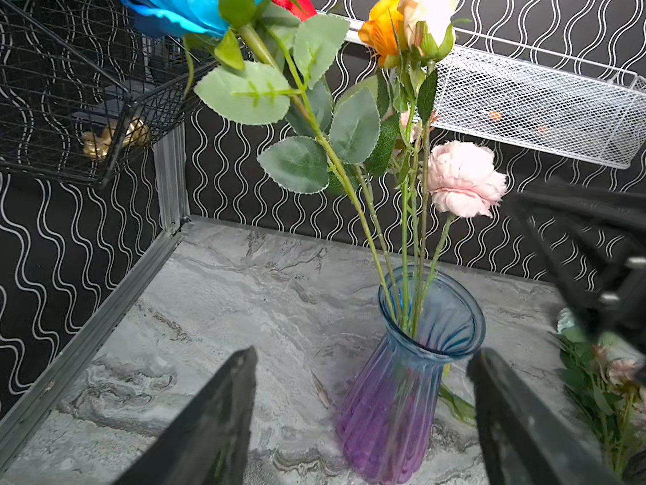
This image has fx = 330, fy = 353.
Rotating the picture 90 degrees counterclockwise, which would sit farther right, the purple vase at pixel (385, 417) or the pink flower at pixel (465, 184)?
the purple vase

Suppose a haze effect is added that grows stronger toward the bottom of the picture; which of the purple vase at pixel (385, 417) or the pink flower at pixel (465, 184) looks hazier?
the purple vase

